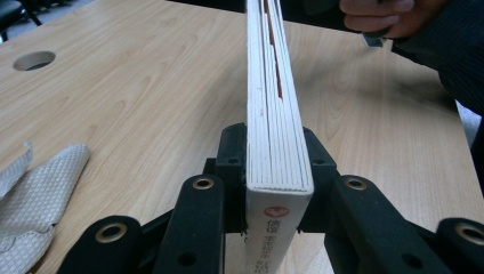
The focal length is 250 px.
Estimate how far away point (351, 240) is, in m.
0.060
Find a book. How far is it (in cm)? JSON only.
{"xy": [277, 174], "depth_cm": 7.1}
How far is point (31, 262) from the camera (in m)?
0.150
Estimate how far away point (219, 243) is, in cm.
5.3
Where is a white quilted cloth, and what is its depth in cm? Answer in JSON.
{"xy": [35, 191], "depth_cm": 17.4}
